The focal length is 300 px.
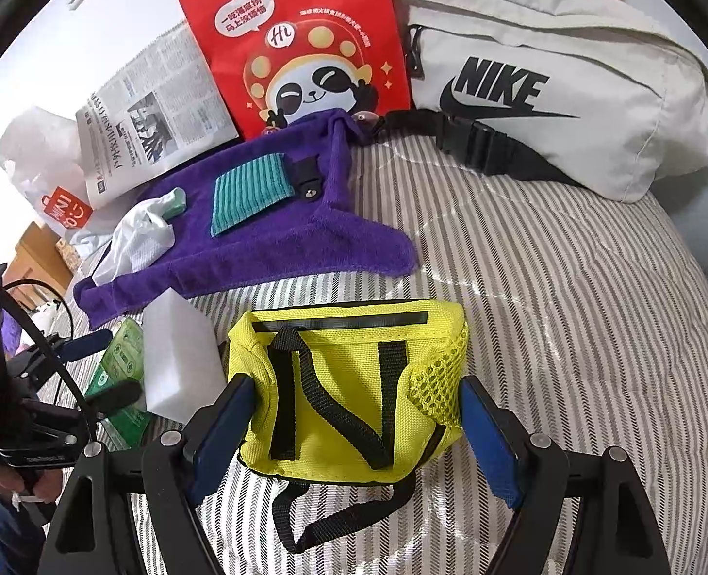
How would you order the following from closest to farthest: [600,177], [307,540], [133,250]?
[307,540], [600,177], [133,250]

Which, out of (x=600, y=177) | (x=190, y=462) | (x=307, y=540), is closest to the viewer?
(x=190, y=462)

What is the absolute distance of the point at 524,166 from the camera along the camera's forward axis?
22.1 cm

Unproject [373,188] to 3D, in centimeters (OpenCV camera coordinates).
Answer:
(1.8, -9.2, 26.5)

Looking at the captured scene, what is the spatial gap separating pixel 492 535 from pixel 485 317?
4.83 inches

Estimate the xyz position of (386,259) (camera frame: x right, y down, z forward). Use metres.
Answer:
(0.021, -0.018, 0.194)

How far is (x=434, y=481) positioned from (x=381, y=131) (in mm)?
341

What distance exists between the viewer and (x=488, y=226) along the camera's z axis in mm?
204

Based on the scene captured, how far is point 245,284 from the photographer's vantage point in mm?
226

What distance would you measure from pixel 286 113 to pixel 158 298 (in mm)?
270

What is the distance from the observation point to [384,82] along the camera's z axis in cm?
28.4

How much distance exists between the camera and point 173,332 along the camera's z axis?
15.0cm

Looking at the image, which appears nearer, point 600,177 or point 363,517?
point 363,517

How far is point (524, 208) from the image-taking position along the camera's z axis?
0.678ft

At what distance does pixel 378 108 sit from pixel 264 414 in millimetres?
341

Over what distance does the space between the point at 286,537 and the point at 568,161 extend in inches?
13.40

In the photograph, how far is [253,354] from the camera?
11.0cm

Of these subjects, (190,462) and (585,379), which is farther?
(585,379)

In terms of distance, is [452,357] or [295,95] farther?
[295,95]

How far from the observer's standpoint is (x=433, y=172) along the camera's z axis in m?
0.26

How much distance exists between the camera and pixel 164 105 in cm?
29.2

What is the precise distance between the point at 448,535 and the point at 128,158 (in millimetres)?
555

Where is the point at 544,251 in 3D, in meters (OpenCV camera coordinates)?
(0.134, -0.027, 0.179)
